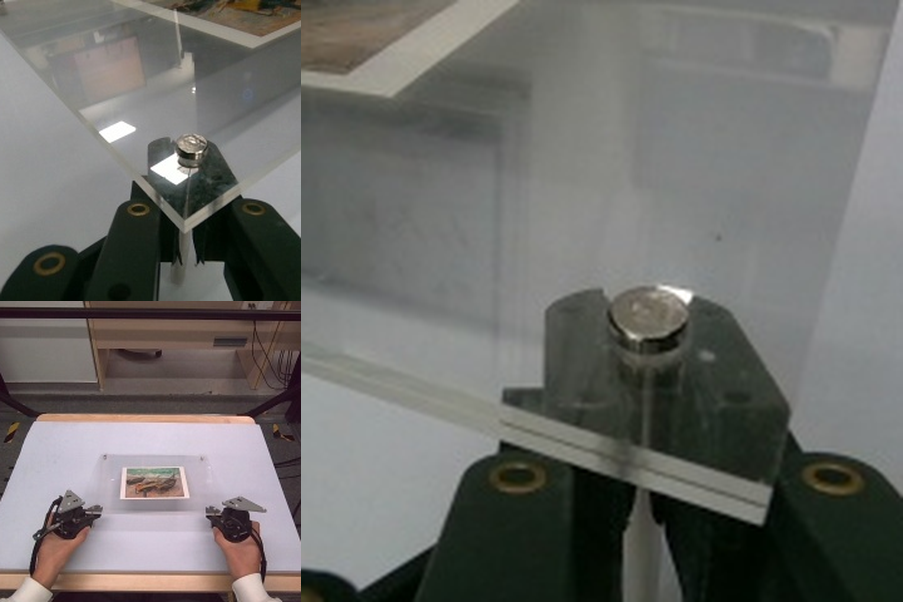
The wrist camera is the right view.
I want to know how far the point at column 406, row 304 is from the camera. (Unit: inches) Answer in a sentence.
The point at column 406, row 304 has a depth from the camera of 5.3 inches.
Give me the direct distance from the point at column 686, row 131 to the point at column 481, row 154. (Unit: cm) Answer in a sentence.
Taking depth into account, the point at column 686, row 131 and the point at column 481, row 154 are 5.0 centimeters apart.
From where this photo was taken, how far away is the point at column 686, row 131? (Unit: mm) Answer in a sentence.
Relative to the camera, the point at column 686, row 131 sits at a depth of 171 millimeters.
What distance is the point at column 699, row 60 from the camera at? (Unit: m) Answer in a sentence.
The estimated depth of the point at column 699, row 60 from the camera is 0.189 meters.
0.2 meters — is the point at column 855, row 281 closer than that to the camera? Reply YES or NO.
YES
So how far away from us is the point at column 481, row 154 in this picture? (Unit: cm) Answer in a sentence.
The depth of the point at column 481, row 154 is 17.1 centimeters.
